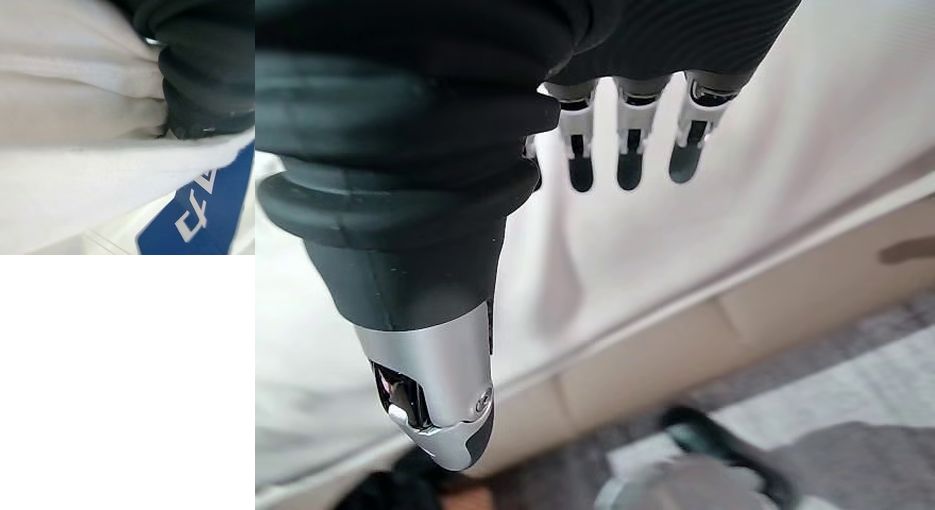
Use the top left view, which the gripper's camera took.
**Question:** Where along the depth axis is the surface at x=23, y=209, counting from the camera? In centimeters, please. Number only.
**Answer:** 8.6

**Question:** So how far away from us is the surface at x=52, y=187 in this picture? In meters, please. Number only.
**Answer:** 0.083

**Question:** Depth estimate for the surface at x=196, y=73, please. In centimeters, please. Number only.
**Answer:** 7.1

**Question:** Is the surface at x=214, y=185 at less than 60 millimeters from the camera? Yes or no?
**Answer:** no

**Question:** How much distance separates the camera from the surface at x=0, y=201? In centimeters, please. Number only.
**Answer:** 8.2

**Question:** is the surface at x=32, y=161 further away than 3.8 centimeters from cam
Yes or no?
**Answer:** yes

